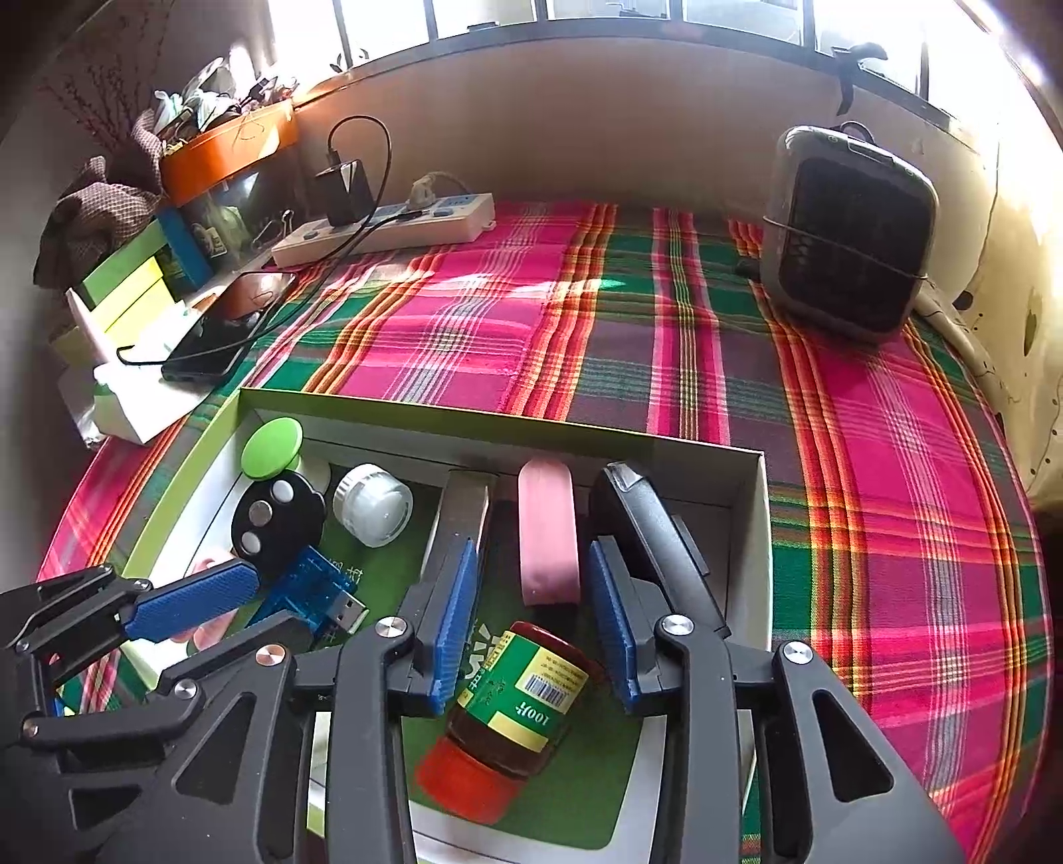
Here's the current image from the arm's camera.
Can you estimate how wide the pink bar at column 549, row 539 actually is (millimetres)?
18 mm
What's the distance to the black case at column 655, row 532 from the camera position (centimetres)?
11.6 cm
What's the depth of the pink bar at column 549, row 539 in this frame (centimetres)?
12.3 cm
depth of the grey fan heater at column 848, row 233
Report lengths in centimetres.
16.3 cm
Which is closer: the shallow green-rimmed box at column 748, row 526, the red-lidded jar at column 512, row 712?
The red-lidded jar
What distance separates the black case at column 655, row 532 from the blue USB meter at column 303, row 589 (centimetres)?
12.5 cm
